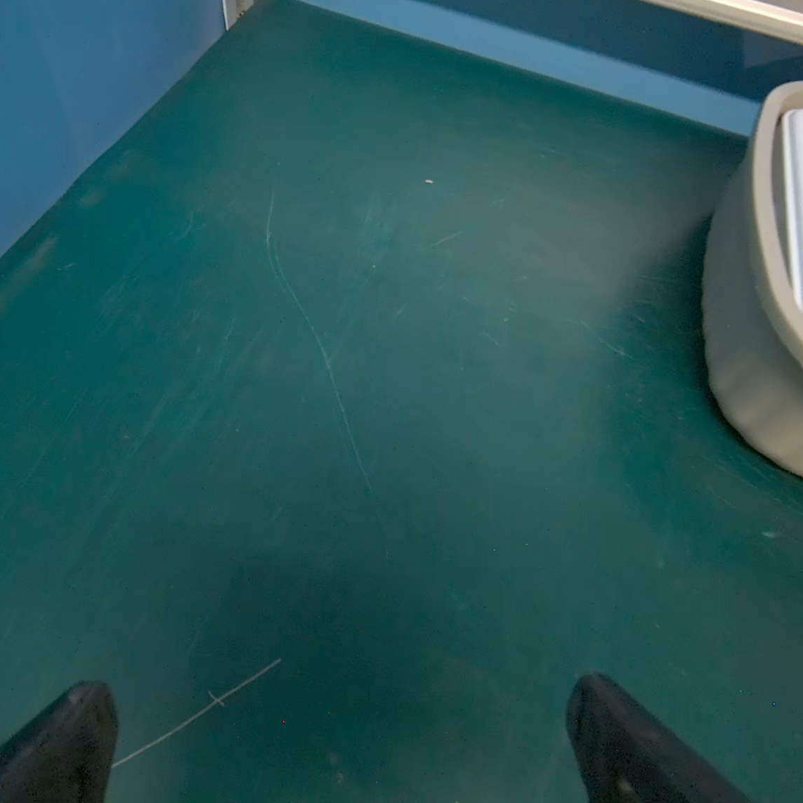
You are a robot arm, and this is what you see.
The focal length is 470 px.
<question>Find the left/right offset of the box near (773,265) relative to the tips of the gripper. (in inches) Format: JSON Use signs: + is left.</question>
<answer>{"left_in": -7.1}</answer>
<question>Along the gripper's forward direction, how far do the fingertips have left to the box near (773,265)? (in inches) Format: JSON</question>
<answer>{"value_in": 5.5}</answer>
